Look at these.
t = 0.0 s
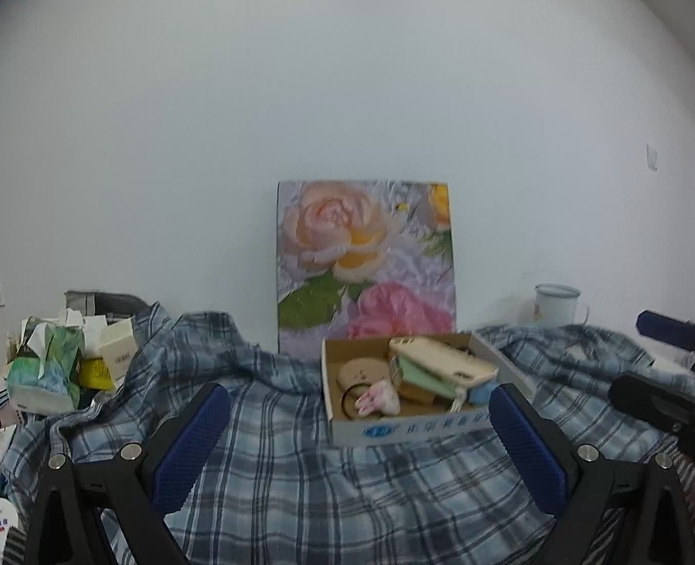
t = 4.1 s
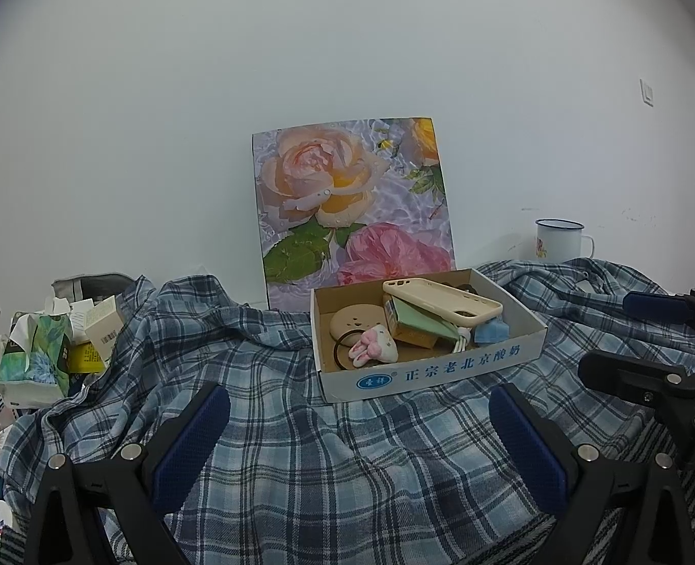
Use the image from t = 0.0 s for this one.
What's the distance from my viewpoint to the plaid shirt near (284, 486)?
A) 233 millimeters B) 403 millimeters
A
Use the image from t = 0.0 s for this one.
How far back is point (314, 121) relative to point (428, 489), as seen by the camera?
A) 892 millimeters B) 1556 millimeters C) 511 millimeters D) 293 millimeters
D
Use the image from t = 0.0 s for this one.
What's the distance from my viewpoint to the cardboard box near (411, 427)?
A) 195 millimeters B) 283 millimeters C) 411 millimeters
B
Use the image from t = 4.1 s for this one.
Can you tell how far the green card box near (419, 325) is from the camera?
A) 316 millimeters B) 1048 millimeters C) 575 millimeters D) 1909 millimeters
A
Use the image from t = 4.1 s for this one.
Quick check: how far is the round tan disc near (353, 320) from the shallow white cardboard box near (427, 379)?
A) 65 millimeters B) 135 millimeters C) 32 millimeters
B
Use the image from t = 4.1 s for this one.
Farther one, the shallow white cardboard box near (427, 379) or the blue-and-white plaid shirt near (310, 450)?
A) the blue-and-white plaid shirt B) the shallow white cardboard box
B
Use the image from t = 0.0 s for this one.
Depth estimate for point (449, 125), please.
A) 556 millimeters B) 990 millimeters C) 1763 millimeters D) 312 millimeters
A
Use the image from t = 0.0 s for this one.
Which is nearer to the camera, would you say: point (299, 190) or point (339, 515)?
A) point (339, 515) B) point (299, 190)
A
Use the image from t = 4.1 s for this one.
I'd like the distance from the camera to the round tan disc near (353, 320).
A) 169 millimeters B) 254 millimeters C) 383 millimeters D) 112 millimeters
C
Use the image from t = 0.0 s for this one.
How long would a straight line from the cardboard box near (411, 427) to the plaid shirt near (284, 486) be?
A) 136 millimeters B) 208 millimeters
A
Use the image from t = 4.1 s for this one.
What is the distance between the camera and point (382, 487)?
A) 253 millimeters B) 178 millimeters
B
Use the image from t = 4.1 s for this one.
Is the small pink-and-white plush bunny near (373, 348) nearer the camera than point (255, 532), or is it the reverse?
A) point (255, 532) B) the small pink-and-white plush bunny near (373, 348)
A
